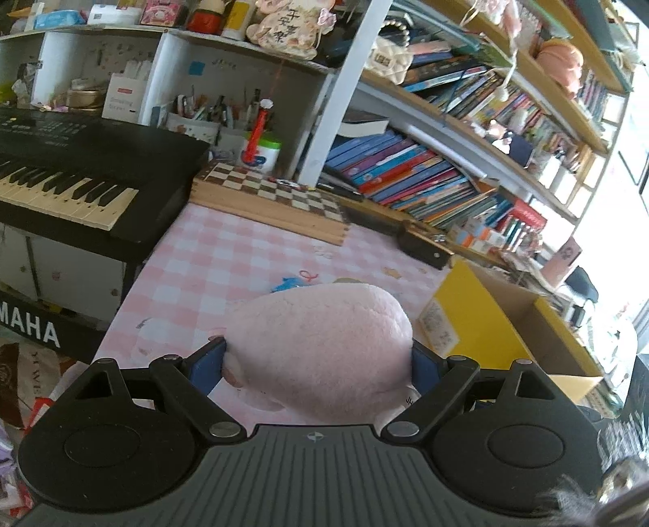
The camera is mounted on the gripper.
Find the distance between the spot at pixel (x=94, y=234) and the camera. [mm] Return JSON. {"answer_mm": 320}
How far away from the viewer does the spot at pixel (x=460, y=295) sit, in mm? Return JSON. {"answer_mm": 365}
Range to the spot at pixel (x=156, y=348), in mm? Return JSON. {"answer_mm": 239}
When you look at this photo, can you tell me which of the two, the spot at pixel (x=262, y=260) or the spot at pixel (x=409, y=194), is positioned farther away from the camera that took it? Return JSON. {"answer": "spot at pixel (x=409, y=194)"}
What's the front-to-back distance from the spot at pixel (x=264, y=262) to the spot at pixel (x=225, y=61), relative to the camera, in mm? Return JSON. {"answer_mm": 269}
